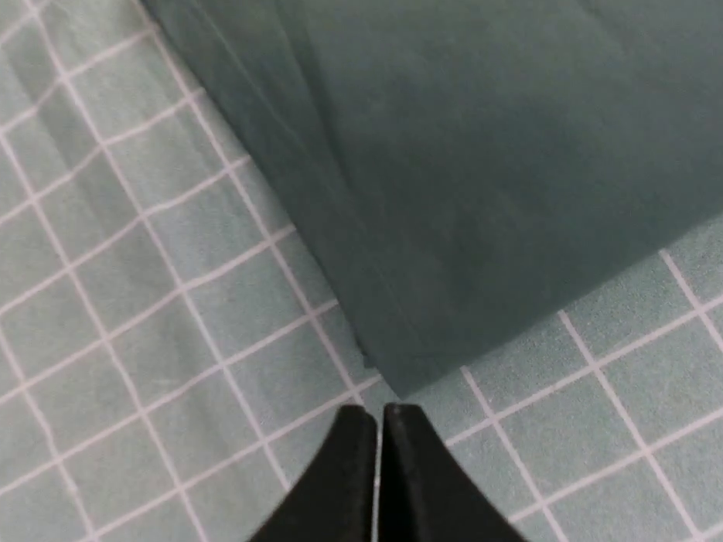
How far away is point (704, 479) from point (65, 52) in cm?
34.4

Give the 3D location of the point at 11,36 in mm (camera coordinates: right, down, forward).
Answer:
(-173, -116, 350)

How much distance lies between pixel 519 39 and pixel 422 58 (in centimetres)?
4.2

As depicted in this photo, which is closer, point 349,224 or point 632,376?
point 632,376

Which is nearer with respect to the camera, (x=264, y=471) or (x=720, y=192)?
(x=720, y=192)

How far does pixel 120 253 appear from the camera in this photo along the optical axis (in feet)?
1.087

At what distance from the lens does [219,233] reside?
32.4 cm

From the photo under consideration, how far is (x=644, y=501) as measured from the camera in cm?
28.2

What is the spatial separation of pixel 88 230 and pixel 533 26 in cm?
22.4

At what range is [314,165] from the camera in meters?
0.316

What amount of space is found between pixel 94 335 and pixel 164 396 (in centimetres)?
4.5

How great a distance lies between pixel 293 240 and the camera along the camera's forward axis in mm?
317

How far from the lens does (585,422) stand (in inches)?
11.34

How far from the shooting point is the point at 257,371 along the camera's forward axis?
1.032ft

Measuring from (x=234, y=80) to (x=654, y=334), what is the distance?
21.5 centimetres

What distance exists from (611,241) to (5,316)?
28.2cm

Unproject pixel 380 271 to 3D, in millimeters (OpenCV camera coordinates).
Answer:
(8, 0, 305)

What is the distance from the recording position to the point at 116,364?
0.328 metres

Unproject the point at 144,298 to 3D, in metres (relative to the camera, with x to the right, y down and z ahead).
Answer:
(-0.102, 0.013, 0.327)

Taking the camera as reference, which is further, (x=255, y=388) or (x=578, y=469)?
(x=255, y=388)

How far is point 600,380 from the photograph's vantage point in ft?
0.947
